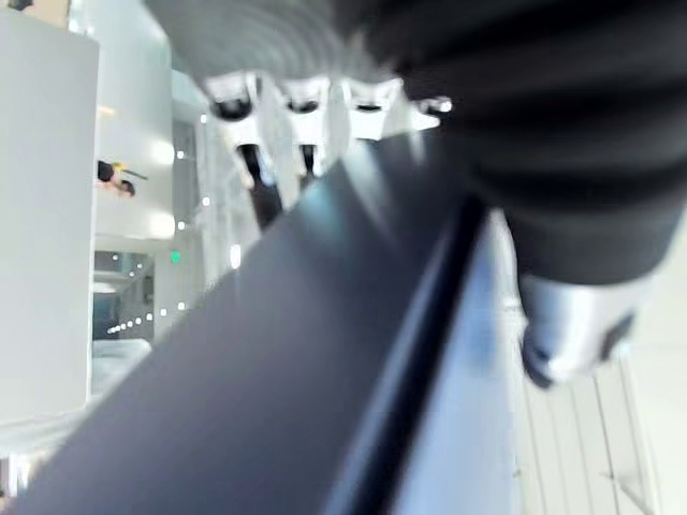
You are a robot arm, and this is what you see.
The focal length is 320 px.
Taking depth into account, what's the distance between pixel (531, 249) and pixel (501, 308)?

The 3D distance between pixel (531, 249) and pixel (501, 308) comes to 0.7 in.

What depth would a depth sensor at the camera report for pixel (238, 303)?

Measured from the camera, pixel (238, 303) is 1.8 in away.

Which object, pixel (258, 449) or pixel (501, 308), has more distance to the camera?

Between pixel (258, 449) and pixel (501, 308), the object deeper in the scene is pixel (501, 308).

camera to pixel (271, 47) distance pls

From the look of it, pixel (271, 47) is 2.3 in from the camera.

